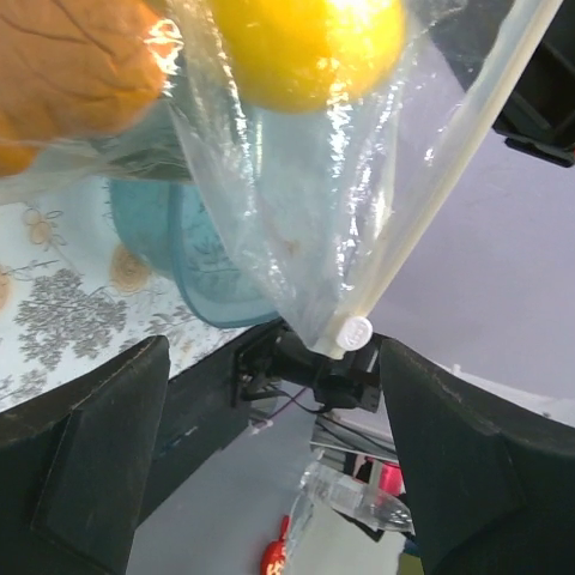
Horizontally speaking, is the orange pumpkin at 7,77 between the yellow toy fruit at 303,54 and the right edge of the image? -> no
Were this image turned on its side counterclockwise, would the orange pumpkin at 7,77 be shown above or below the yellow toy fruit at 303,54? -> below
